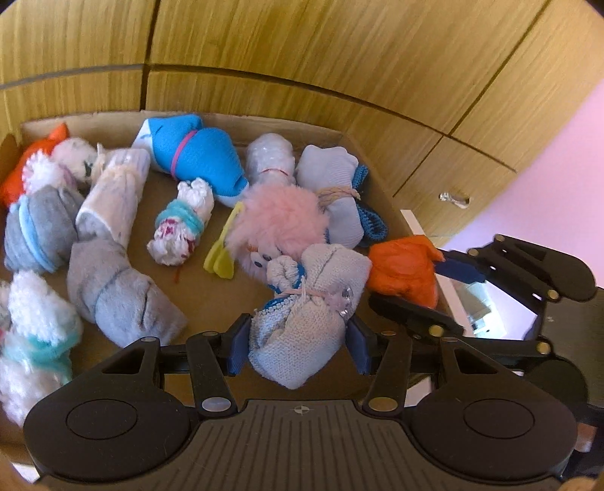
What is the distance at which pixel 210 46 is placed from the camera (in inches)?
5.91

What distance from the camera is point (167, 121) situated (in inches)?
6.81

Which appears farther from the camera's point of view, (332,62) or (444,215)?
(444,215)

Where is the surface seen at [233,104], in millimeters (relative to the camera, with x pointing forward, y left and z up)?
(201, 51, 123)

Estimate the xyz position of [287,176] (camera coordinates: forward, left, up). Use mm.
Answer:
(199, 7, 58)

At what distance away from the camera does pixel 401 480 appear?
0.122 ft

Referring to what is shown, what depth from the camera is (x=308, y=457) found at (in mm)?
44

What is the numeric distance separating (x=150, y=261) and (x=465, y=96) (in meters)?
0.34

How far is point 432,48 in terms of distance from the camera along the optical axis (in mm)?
180

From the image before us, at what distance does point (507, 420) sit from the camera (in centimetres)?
4.3

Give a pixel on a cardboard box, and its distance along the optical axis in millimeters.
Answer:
(264, 125), 219 millimeters

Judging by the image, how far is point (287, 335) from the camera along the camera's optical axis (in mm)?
114

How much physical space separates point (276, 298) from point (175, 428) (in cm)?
8.5

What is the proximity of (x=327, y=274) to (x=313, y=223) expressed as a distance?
0.04m

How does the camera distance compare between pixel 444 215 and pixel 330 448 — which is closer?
pixel 330 448

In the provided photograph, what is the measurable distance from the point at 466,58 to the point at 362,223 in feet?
0.69

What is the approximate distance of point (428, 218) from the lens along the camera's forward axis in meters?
0.48

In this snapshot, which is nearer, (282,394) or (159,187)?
(282,394)
